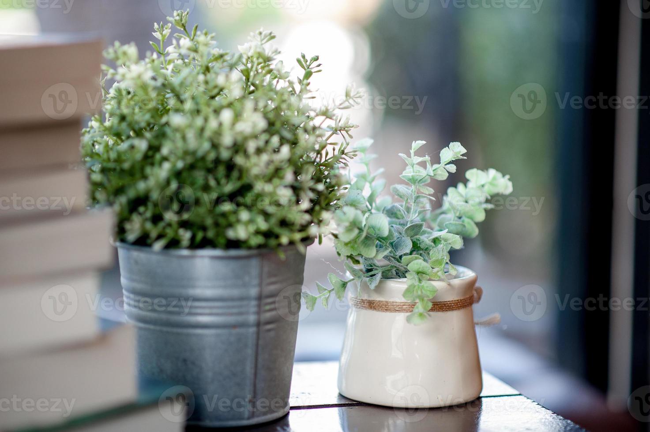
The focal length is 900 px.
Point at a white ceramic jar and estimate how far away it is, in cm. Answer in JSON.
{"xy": [412, 349], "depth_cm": 61.0}
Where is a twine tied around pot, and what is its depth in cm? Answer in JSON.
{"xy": [411, 306], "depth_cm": 60.9}
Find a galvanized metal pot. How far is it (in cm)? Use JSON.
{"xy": [217, 327], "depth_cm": 55.6}
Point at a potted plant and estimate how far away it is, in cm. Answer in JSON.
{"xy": [216, 209], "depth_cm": 53.5}
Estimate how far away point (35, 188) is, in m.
0.502
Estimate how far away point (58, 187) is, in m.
0.506
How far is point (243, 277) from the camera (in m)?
0.554
